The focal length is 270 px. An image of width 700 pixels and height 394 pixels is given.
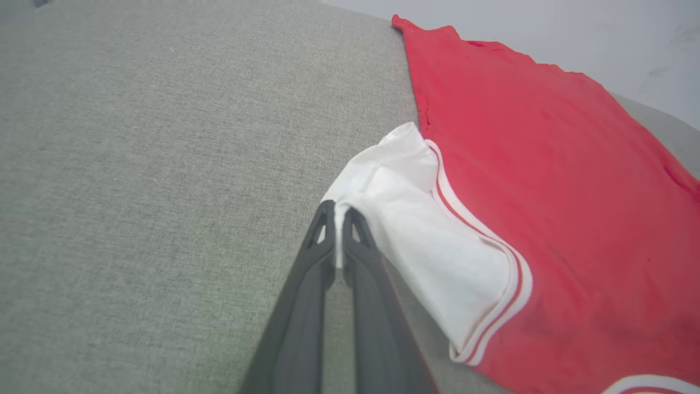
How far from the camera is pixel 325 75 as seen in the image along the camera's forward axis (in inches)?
9.59

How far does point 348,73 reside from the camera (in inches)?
9.96

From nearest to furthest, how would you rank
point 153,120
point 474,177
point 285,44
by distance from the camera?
point 153,120 → point 474,177 → point 285,44

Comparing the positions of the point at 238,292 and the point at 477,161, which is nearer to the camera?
the point at 238,292

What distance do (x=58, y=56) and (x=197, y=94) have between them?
12.6 cm

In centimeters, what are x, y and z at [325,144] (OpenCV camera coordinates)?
(-1.6, -3.2, 19.4)

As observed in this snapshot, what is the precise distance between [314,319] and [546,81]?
0.421 metres

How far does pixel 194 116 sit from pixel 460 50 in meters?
0.329

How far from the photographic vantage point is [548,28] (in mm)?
559

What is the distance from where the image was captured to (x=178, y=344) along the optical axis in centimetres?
12.0

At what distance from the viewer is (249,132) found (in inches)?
7.38

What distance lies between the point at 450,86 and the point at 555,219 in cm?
16.1

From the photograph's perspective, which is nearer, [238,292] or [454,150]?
[238,292]

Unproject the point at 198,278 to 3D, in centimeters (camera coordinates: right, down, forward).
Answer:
(-7.6, 4.6, 13.5)

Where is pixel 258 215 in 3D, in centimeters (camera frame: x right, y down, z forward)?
(-5.2, 1.6, 15.6)

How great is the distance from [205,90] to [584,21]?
760 millimetres

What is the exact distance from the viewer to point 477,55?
35.3cm

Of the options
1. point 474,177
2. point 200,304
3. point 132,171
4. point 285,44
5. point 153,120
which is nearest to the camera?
point 200,304

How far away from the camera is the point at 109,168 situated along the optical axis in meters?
0.154

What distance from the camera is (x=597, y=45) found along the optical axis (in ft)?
1.877

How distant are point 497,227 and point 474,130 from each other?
0.342 ft

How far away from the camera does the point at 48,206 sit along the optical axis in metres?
0.137
